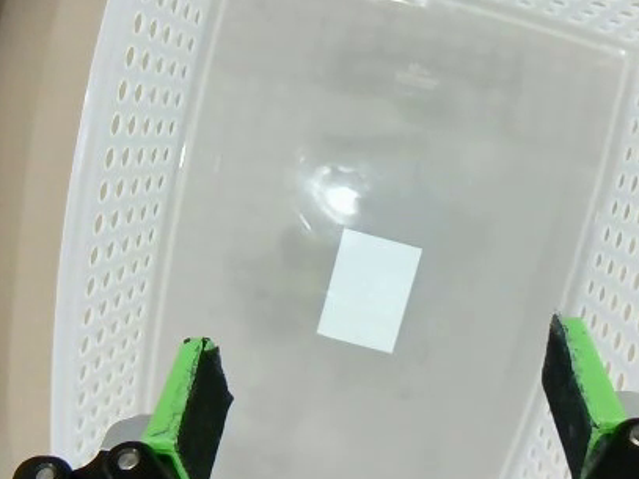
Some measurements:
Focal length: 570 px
### Do you know how wide the white label is? No need to be exact.
My estimate is 4cm.

### Please, the length of the white label? No need to be exact.
close to 5cm

